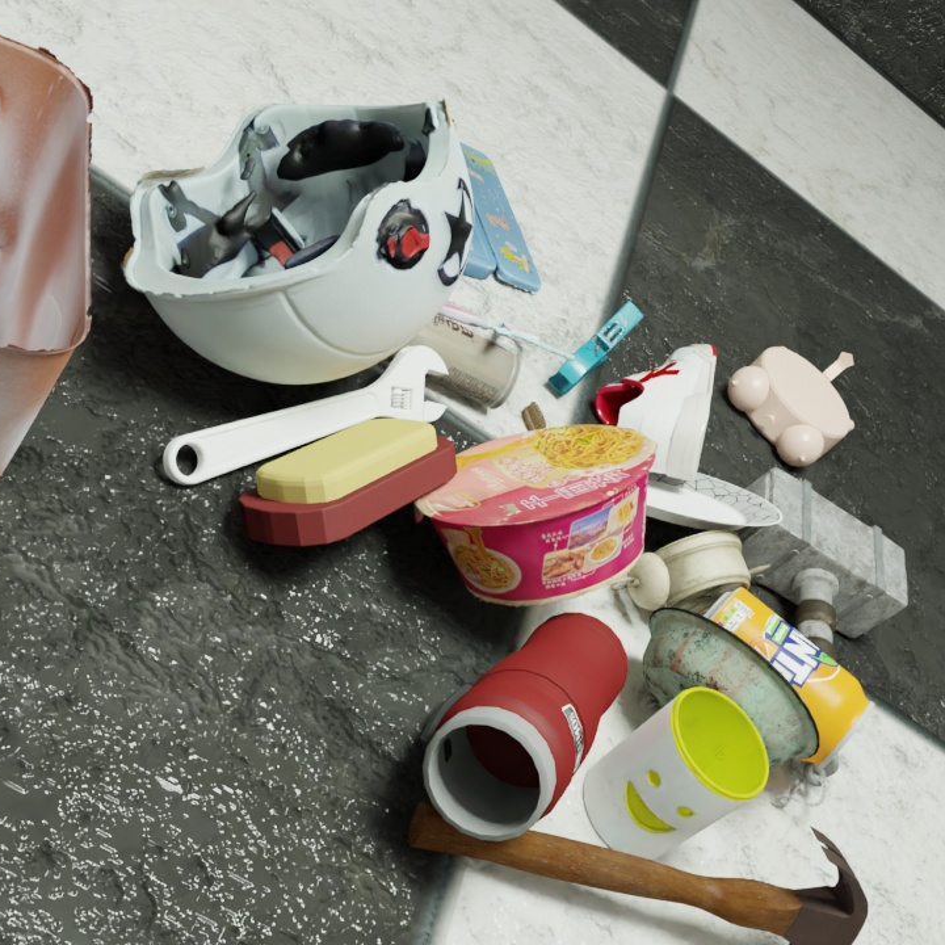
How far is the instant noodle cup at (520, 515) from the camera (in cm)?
88.3
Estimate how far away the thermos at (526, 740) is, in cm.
77.8
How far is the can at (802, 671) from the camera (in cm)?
95.1
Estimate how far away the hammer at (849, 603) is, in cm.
106.8
